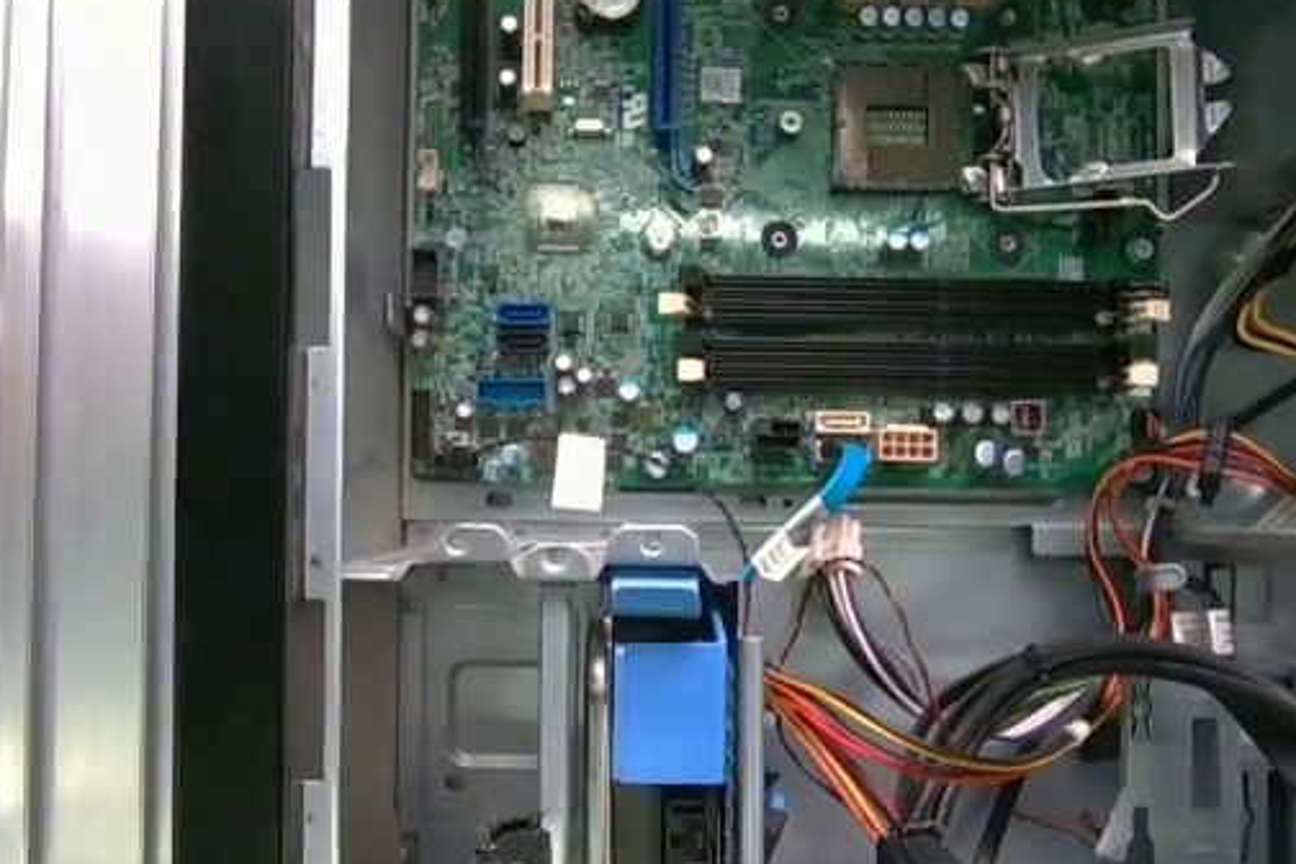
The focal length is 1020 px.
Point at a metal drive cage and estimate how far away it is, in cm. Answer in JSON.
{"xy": [559, 762], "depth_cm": 19.5}
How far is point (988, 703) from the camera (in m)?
0.292
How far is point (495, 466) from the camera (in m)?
0.329
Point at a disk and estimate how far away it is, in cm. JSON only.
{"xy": [667, 723], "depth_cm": 19.1}
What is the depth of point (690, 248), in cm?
33.6
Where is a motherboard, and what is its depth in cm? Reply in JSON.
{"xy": [847, 171], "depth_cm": 33.6}
